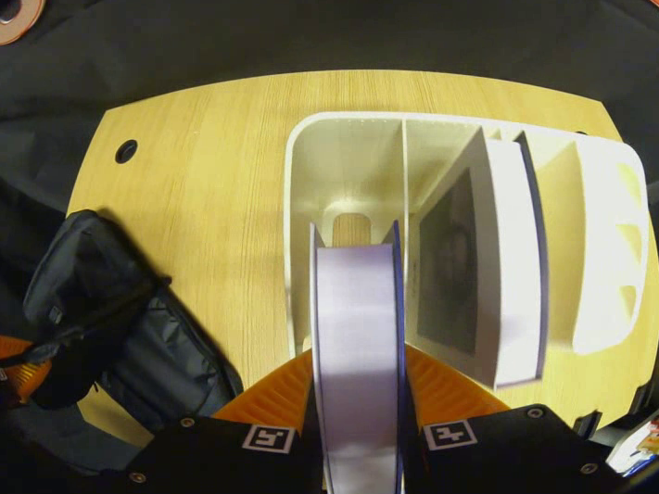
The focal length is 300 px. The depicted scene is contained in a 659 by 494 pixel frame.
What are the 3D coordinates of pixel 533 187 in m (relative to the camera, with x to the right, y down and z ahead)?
(0.116, -0.037, 0.138)

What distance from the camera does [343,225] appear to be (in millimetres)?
363

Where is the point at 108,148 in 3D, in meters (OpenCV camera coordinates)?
(-0.451, -0.210, 0.447)

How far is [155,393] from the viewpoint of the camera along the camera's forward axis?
333 millimetres

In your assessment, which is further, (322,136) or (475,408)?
(322,136)

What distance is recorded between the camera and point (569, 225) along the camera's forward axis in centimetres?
20.6

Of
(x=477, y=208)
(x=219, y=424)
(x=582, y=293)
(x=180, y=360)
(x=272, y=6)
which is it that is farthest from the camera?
(x=180, y=360)

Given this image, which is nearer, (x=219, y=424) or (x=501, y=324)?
(x=219, y=424)

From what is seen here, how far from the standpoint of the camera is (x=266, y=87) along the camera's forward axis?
43.4cm

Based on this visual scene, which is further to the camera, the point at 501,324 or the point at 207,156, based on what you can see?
the point at 207,156

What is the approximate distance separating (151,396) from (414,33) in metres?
0.70

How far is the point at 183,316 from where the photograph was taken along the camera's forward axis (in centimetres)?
35.3

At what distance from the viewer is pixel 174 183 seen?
41.2 centimetres

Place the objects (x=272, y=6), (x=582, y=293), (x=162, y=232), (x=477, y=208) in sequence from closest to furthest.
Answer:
1. (x=477, y=208)
2. (x=582, y=293)
3. (x=272, y=6)
4. (x=162, y=232)

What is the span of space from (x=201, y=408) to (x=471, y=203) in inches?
16.42

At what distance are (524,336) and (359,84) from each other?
0.47 metres

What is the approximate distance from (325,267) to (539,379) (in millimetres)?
133

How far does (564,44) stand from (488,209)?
1.302 feet

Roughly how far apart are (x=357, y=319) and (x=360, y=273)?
0.02m

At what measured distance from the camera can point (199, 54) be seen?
0.33 m

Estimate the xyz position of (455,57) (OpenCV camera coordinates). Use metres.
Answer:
(0.193, -0.333, 0.346)

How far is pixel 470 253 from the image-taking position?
0.17 m

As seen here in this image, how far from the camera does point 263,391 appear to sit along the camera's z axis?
0.11 meters
